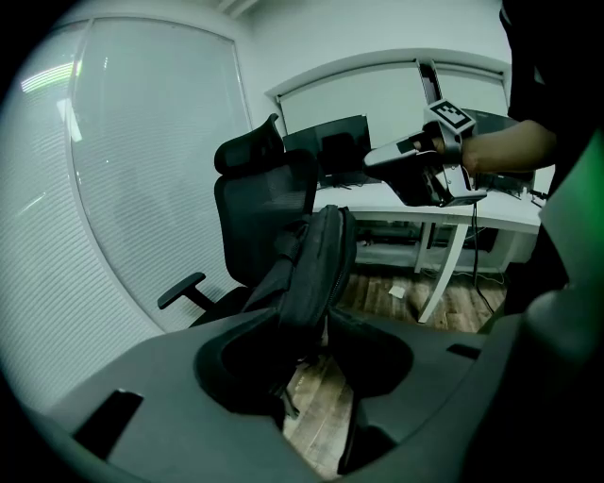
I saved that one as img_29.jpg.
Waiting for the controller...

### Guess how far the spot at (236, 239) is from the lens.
24 inches

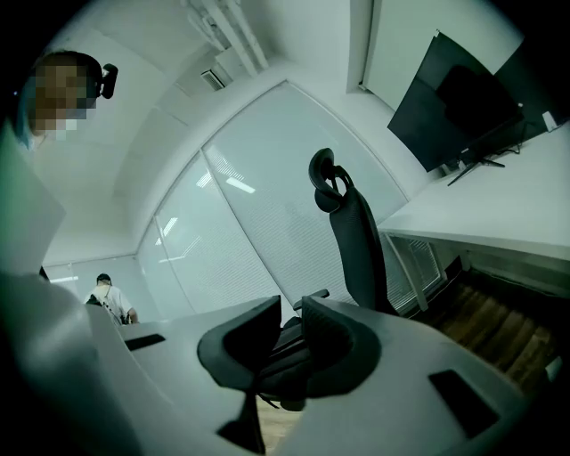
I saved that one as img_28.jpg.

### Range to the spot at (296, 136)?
40 inches

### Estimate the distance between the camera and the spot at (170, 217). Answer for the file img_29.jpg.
24 inches

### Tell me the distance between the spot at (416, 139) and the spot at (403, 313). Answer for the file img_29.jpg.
45 inches

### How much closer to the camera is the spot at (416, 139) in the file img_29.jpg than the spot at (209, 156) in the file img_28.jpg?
43 inches

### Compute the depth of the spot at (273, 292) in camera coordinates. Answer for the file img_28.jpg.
42 inches

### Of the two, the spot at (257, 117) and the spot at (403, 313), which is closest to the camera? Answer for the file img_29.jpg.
the spot at (403, 313)

